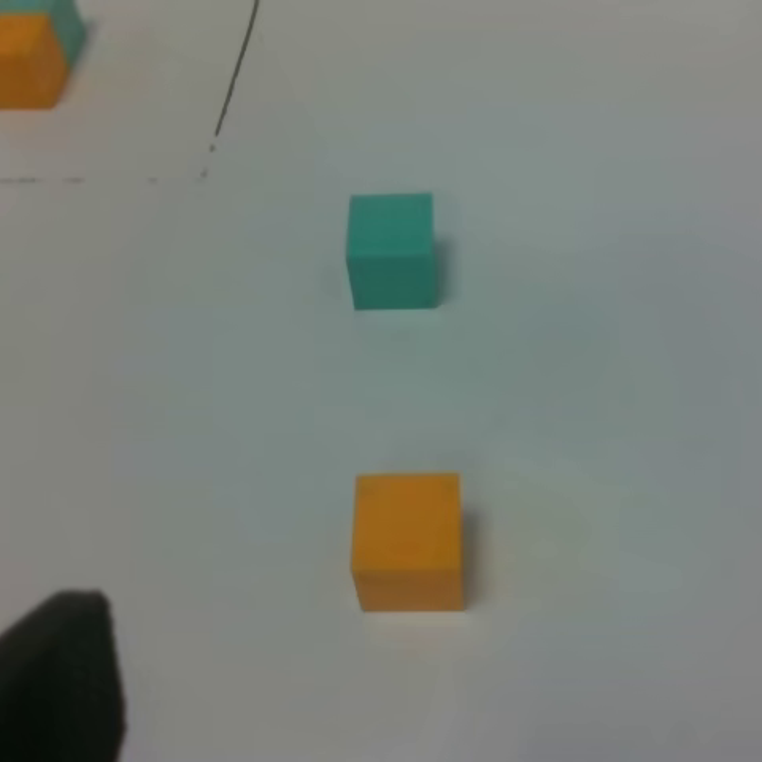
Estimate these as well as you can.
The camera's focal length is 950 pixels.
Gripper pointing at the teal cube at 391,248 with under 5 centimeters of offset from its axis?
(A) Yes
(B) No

(A) Yes

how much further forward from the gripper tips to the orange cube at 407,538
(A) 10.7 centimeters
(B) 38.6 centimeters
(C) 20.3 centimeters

(C) 20.3 centimeters

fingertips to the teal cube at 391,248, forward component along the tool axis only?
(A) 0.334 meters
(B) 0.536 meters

(A) 0.334 meters

